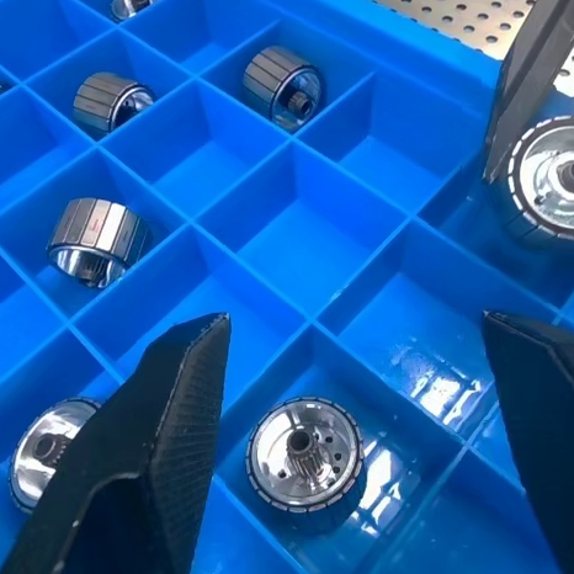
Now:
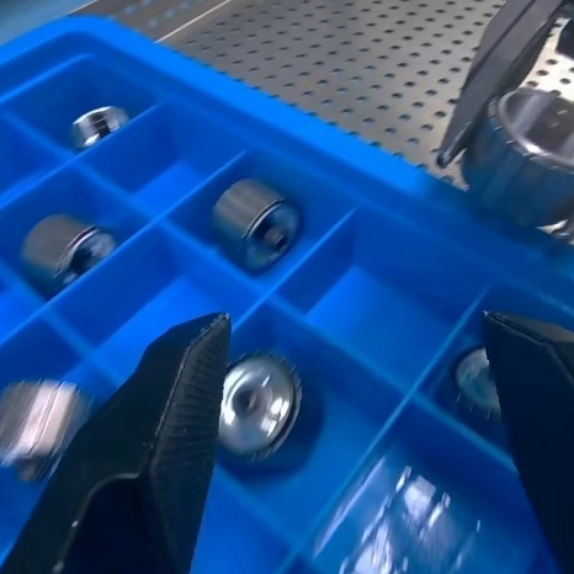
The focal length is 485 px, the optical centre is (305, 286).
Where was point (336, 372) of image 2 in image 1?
[348, 212]
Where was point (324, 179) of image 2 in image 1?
[346, 43]
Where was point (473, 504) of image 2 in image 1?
[459, 323]
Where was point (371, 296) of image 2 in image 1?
[383, 158]
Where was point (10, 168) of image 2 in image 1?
[57, 38]
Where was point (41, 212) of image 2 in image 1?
[88, 74]
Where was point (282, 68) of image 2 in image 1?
out of view
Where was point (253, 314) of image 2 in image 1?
[277, 156]
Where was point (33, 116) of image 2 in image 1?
out of view
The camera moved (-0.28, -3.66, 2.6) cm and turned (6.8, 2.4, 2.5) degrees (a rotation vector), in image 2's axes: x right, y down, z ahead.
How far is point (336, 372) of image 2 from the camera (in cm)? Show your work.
Match in image 1: (348, 212)
Lens distortion: small
Without the rotation = (348, 212) rotated by (-6.8, -2.4, -2.5) degrees = (325, 269)
Shift in y = 269 - 372 = -103 px
Pixels from centre = 269 - 286 = -17 px
Depth = (focal length · move down - pixels from centre · move ahead) / shift = (485 · (-3.66) - (-17) · 2.6) / (-103) = (-1775.1 - (-44.2)) / (-103) = -1730.9 / (-103) = 16.8 cm
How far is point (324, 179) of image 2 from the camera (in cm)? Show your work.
Match in image 1: (346, 43)
Lens distortion: small
Without the rotation = (346, 43) rotated by (-6.8, -2.4, -2.5) degrees = (315, 111)
Shift in y = 111 - 179 = -68 px
Pixels from centre = 111 - 286 = -175 px
Depth = (focal length · move down - pixels from centre · move ahead) / shift = (485 · (-3.66) - (-175) · 2.6) / (-68) = (-1775.1 - (-455)) / (-68) = -1320.1 / (-68) = 19.4 cm
